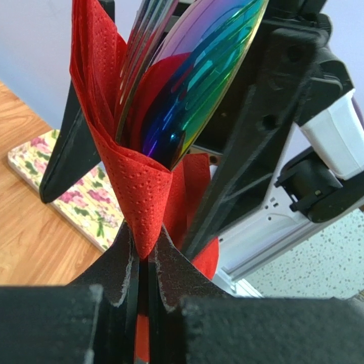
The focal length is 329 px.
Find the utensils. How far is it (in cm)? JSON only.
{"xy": [190, 83], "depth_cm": 11.1}
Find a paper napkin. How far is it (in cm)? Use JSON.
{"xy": [126, 175], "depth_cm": 10.1}
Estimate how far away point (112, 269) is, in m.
0.088
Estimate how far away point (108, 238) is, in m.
0.687
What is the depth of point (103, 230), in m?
0.692
